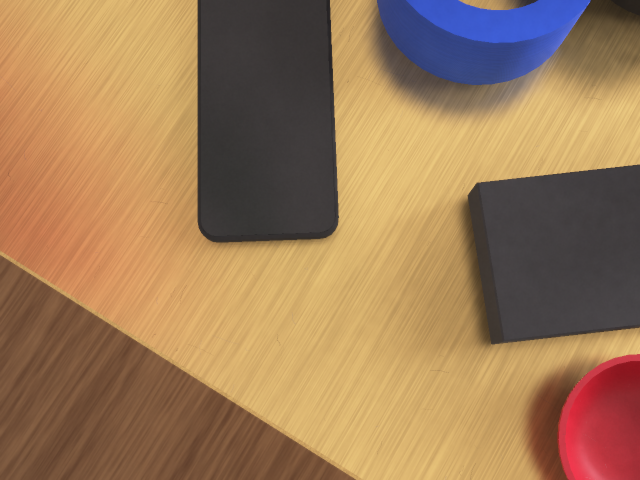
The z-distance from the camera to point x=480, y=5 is 39.1 centimeters.
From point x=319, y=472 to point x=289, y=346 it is 66.0 centimeters.
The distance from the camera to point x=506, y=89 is 38.1 centimeters.
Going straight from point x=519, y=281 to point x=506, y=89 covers 11.1 centimeters.
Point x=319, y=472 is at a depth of 96.1 centimeters.
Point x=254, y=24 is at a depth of 38.2 centimeters.
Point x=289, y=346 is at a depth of 35.5 centimeters.
